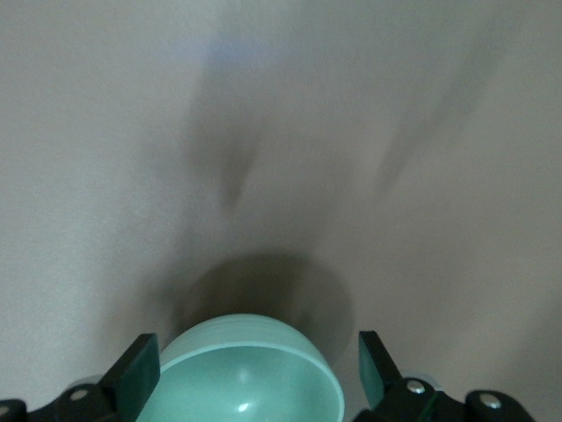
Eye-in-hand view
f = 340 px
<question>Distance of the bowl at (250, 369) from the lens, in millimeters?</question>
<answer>239 millimeters</answer>
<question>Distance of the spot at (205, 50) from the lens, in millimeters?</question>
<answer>176 millimeters</answer>
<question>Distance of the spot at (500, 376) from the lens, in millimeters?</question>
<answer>302 millimeters</answer>
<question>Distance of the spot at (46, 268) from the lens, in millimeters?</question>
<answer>211 millimeters</answer>
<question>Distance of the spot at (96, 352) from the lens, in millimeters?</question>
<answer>239 millimeters</answer>
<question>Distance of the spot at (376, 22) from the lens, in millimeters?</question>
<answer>181 millimeters</answer>
